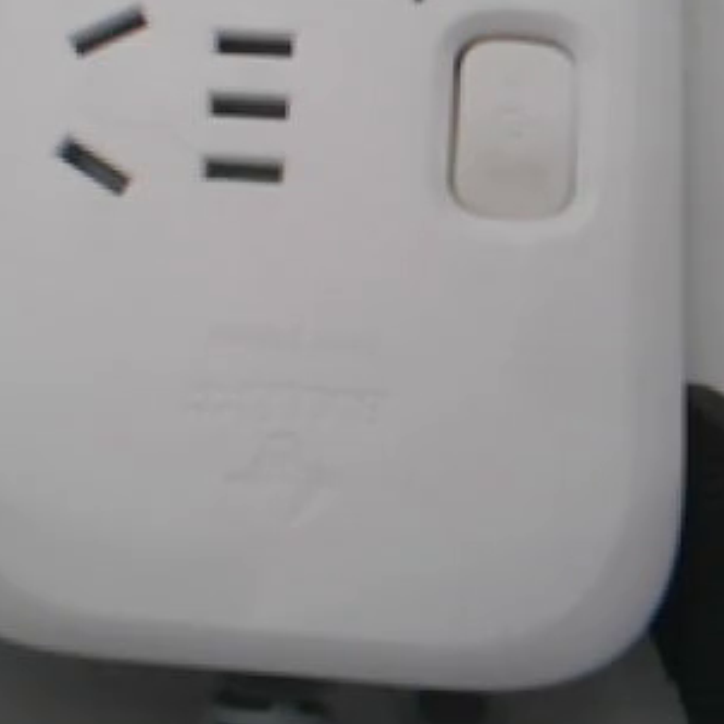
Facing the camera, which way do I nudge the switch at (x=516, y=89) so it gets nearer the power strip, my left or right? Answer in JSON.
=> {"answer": "right"}
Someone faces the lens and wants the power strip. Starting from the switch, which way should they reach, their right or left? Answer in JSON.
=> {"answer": "right"}
